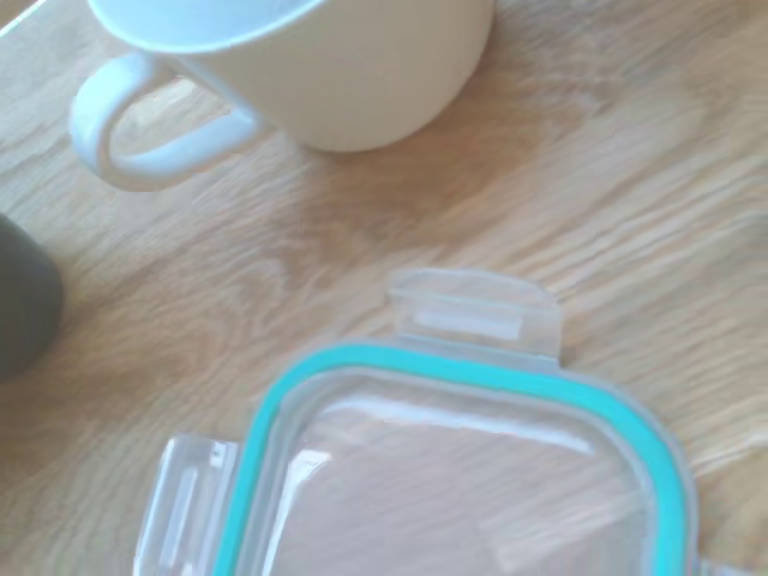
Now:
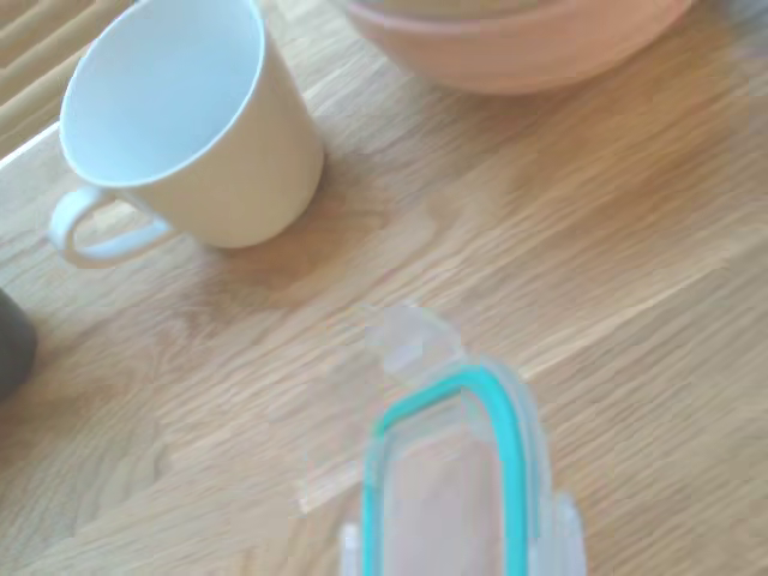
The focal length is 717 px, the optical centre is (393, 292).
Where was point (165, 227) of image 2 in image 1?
[250, 121]
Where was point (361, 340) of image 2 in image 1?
[577, 297]
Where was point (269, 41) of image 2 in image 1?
out of view
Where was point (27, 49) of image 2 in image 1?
out of view
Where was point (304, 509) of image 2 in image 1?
[504, 566]
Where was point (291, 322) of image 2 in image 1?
[452, 266]
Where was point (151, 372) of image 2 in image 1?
[237, 338]
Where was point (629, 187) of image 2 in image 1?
out of view
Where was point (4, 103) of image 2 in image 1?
out of view
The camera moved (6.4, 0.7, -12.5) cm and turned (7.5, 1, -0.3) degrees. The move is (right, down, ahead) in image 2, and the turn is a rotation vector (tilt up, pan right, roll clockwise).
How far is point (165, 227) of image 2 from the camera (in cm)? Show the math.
Same point in image 1: (250, 121)
Lens distortion: small
Corrected for the turn = (250, 121) rotated by (-7.5, -1, 0.3) degrees = (241, 217)
Parallax in x = 241 - 165 = 76 px
Pixels from centre = 241 - 393 = -152 px
Depth = (focal length * move right - pixels from centre * move ahead) / parallax = (717 * 6.4 - (-152) * (-12.5)) / 76 = (4588.8 - 1900) / 76 = 2688.8 / 76 = 35.4 cm
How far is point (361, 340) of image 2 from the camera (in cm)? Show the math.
Same point in image 1: (577, 297)
Lens distortion: small
Corrected for the turn = (577, 297) rotated by (-7.5, -1, 0.3) degrees = (565, 392)
Parallax in x = 565 - 361 = 204 px
Pixels from centre = 565 - 393 = 172 px
Depth = (focal length * move right - pixels from centre * move ahead) / parallax = (717 * 6.4 - 172 * (-12.5)) / 204 = (4588.8 - (-2150)) / 204 = 6738.8 / 204 = 33.0 cm
